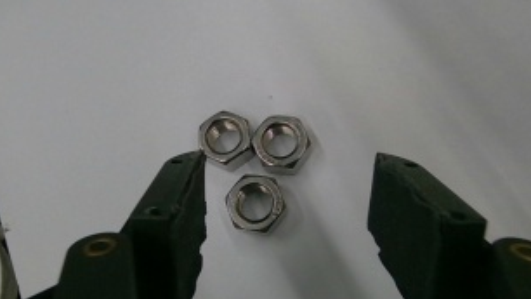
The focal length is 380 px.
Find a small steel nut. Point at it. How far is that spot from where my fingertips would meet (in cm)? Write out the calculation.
Where the fingertips would meet: pixel (280, 173), depth ≈ 11.2 cm
Small steel nut: pixel (224, 122), depth ≈ 15.5 cm
Forward = object depth - fingertip depth = 15.5 - 11.2 = 4.3 cm
Right of the fingertips ≈ -2.0 cm
Down from the fingertips ≈ -1.8 cm
Distance = √(forward² + right² + down²) = √(4.3² + (-2.0)² + (-1.8)²) = 5.1 cm
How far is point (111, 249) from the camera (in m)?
0.066
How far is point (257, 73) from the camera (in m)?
0.168
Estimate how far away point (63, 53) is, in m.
0.190
